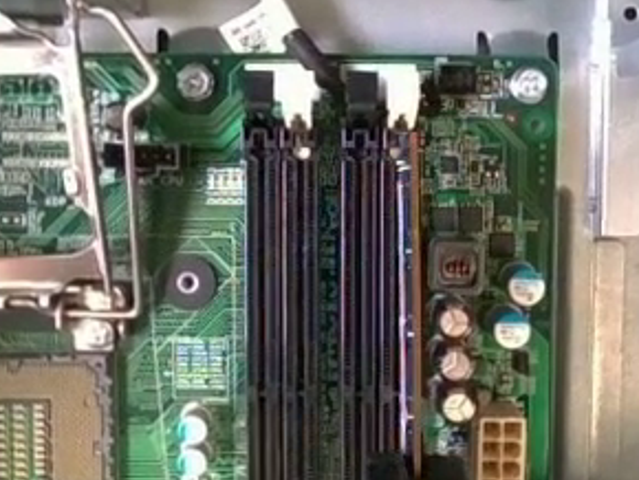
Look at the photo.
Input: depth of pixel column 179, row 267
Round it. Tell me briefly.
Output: Somewhere near 8 inches.
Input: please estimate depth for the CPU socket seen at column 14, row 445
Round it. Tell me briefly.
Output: The depth is 8 inches.
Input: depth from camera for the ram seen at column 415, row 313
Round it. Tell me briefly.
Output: It's 7 inches away.
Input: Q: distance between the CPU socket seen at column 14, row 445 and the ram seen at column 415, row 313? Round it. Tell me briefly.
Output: Straight line: 4 inches.
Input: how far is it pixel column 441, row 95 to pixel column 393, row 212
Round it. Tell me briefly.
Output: Looks like 1 inch.
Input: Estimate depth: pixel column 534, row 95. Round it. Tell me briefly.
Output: Somewhere near 7 inches.
